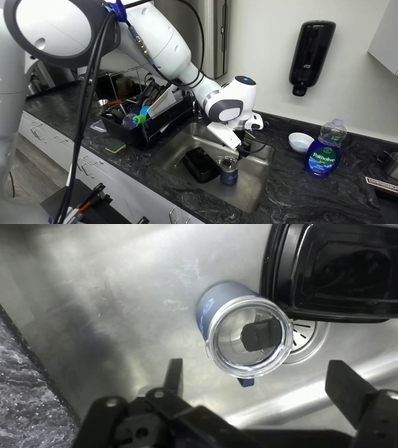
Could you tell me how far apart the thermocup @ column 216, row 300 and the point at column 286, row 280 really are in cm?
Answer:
10.0 cm
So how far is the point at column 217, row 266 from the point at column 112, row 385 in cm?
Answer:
22.5 cm
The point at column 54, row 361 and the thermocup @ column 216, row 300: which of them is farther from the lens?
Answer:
The thermocup @ column 216, row 300
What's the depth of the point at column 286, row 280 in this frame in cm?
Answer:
33.8 cm
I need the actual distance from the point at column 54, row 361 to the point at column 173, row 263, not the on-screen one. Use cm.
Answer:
18.3 cm
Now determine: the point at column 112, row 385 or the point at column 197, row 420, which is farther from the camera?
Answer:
The point at column 112, row 385
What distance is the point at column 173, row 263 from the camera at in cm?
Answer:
35.2 cm
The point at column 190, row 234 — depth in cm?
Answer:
34.1 cm
